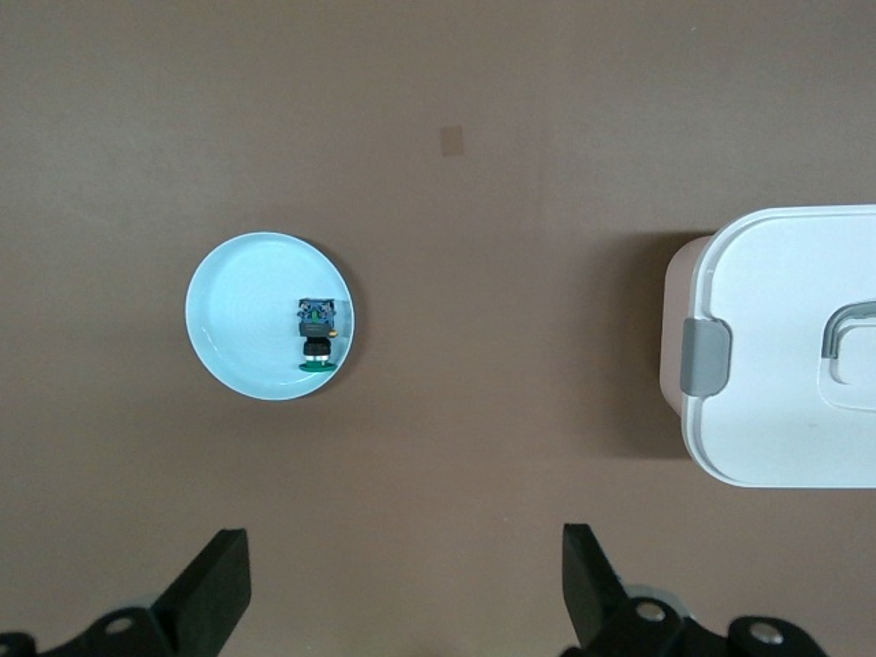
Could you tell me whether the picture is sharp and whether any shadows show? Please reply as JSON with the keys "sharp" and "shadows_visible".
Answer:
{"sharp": true, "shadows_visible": true}
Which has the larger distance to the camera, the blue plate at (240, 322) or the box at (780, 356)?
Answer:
the blue plate
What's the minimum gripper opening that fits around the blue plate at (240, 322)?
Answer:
approx. 187 millimeters
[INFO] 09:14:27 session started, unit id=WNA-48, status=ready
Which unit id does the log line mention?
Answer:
The log line gives the unit id as WNA-48.
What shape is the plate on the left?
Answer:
The plate is round.
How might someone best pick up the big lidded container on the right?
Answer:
Lift it by its grey handle.
